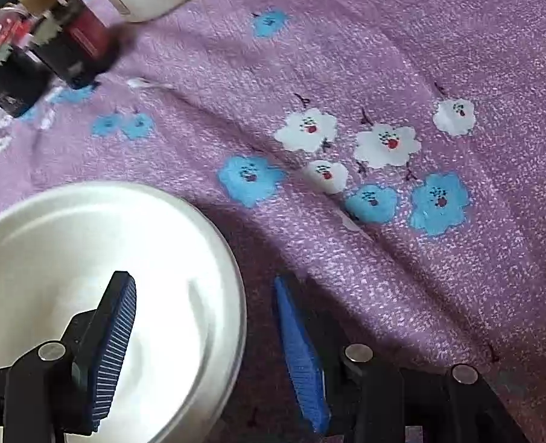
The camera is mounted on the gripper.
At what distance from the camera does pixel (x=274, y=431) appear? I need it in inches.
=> 4.7
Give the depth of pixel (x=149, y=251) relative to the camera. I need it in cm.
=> 14.1
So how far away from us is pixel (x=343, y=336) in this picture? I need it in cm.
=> 9.1
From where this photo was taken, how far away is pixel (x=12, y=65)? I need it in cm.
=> 24.7
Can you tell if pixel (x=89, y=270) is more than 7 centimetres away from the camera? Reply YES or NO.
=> YES
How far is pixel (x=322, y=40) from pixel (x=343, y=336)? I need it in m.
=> 0.155
